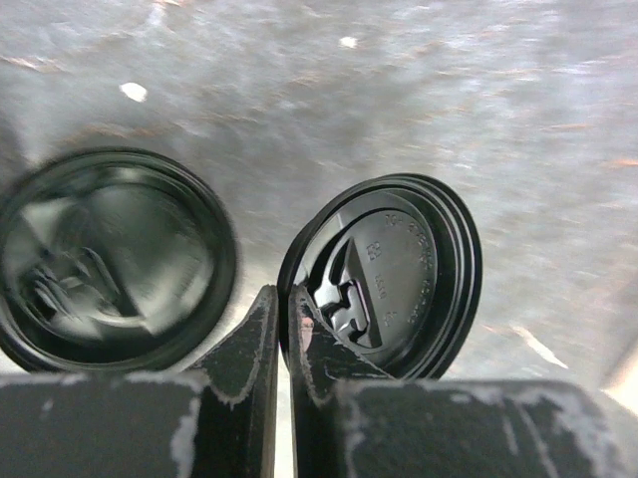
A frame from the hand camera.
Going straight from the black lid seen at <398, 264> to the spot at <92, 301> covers 4.7 inches.
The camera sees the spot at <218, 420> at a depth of 1.5 inches.
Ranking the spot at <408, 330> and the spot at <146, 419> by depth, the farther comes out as the spot at <408, 330>.
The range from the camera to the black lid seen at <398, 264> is 6.4 inches.
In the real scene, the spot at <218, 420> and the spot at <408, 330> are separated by 5.7 inches, point to point.
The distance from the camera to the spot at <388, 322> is 6.6 inches.
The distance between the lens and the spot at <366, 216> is 6.0 inches.
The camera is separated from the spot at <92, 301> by 6.3 inches.
